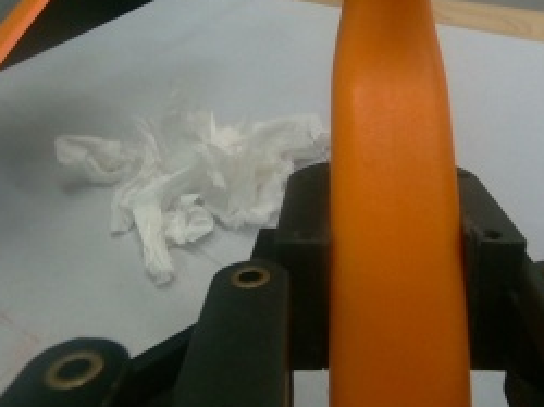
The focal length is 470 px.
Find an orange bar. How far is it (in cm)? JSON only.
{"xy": [399, 325], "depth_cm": 7.4}
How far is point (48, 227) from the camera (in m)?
0.30
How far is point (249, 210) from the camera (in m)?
0.27
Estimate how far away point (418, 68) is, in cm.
9.1
